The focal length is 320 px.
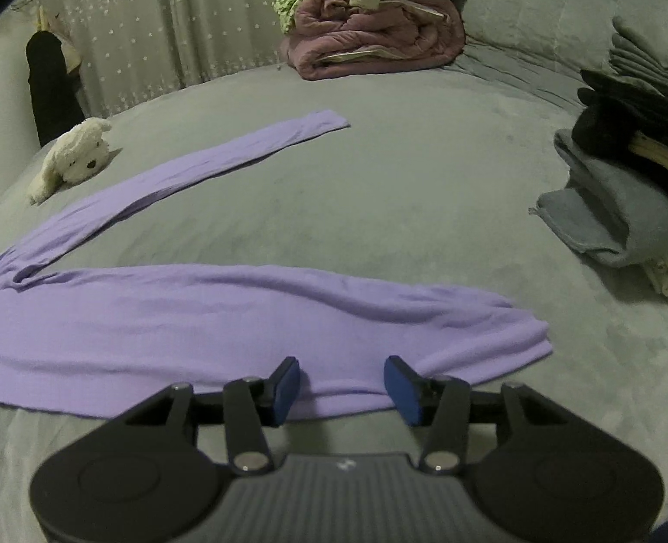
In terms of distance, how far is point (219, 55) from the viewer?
6.173ft

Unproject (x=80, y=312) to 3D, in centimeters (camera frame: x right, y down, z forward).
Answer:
(-21.9, 3.1, 21.2)

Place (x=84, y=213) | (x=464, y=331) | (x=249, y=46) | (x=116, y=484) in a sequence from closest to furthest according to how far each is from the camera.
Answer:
(x=116, y=484) < (x=464, y=331) < (x=84, y=213) < (x=249, y=46)

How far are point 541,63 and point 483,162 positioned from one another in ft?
1.676

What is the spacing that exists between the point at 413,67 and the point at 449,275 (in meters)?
0.882

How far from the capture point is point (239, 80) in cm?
102.0

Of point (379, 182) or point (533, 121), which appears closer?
point (379, 182)

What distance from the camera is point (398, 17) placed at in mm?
709

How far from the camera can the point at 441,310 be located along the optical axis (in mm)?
173

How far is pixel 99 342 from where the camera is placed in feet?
0.611

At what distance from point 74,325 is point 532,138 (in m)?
0.578

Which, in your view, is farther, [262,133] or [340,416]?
[262,133]

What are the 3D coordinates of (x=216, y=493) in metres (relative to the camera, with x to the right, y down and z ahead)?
(-0.021, 0.038, 0.043)

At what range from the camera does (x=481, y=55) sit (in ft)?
2.285

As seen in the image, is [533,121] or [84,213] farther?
[533,121]

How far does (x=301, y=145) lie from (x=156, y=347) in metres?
0.310

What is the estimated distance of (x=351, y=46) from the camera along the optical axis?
2.477 ft

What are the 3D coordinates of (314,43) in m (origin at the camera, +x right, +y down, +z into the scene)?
(-0.060, -0.653, 0.749)

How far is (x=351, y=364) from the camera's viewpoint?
0.531 ft

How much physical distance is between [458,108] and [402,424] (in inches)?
20.60

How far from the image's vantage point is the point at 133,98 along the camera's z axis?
1889 millimetres

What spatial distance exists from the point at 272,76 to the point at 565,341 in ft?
3.734

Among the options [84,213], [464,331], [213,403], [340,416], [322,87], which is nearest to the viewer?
[213,403]
